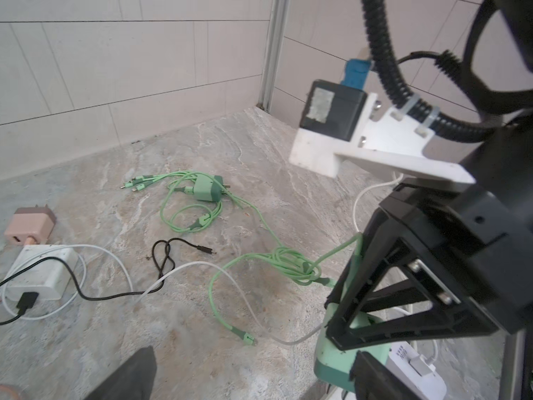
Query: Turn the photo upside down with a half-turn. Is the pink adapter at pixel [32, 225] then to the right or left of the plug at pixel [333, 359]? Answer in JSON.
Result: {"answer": "right"}
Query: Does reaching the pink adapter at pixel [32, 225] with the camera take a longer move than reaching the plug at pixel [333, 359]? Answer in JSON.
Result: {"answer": "yes"}
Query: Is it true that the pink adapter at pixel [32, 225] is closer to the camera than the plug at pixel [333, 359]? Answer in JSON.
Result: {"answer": "no"}
